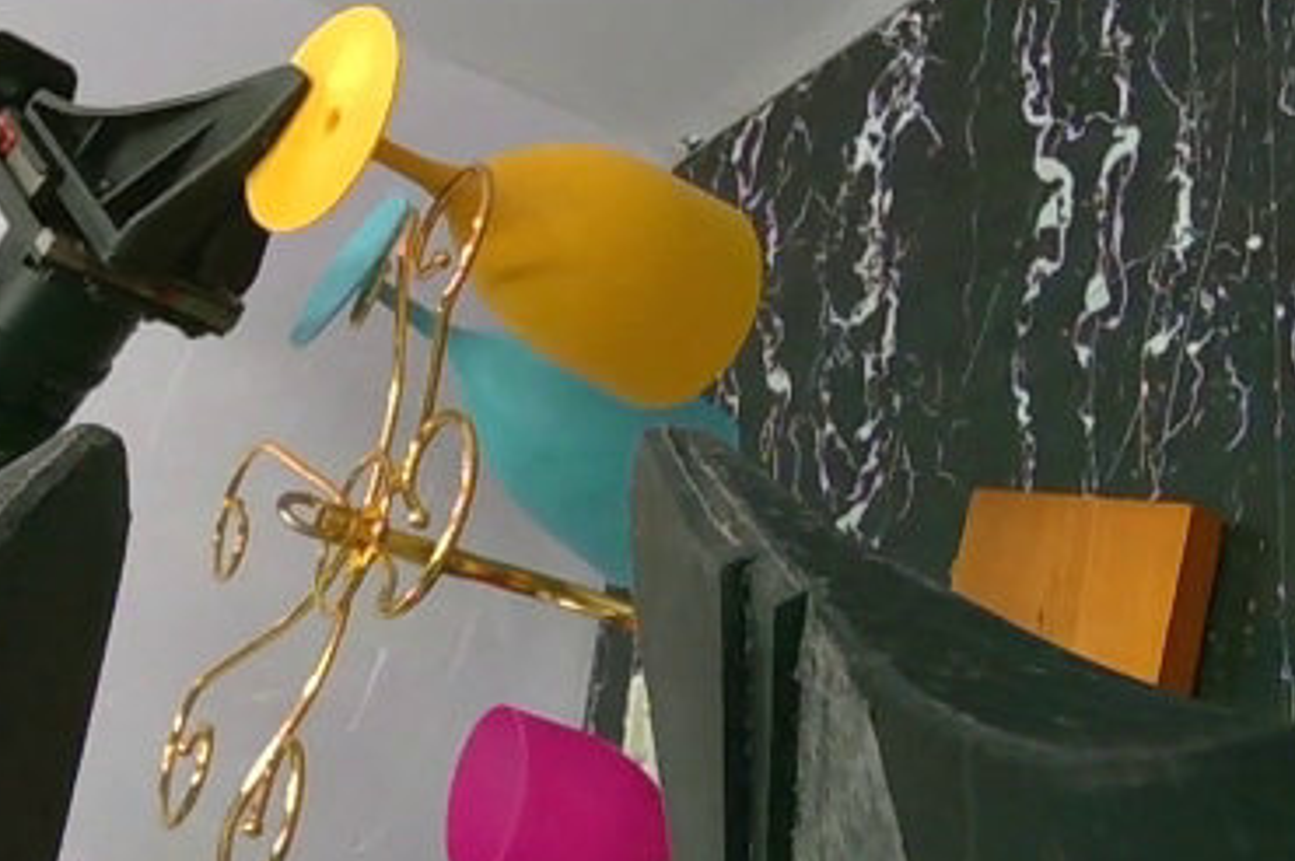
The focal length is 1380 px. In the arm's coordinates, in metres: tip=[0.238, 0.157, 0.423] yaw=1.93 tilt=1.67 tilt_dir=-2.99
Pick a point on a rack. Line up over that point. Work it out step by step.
Rack: at (369, 512)
Spot straight below the gripper: right of the picture
Error right in the picture ≈ -0.196 m
Error up in the picture ≈ 0.197 m
Picture right, in the arm's axes = (cos(yaw), sin(yaw)) = (cos(1.93), sin(1.93)) = (-0.352, 0.936)
Picture up, in the arm's axes = (-sin(yaw), cos(yaw)) = (-0.936, -0.352)
Move = error right * picture right + error up * picture up = -0.196 * (-0.352, 0.936) + 0.197 * (-0.936, -0.352) = (-0.115, -0.253) m
Target = tip + move = (0.238, 0.157) + (-0.115, -0.253) = (0.123, -0.096) m
Length of the move = sqrt((-0.115)^2 + (-0.253)^2) = 0.278 m
Already lined up (within 0.02 m)? 0.278 >= 0.02, so no
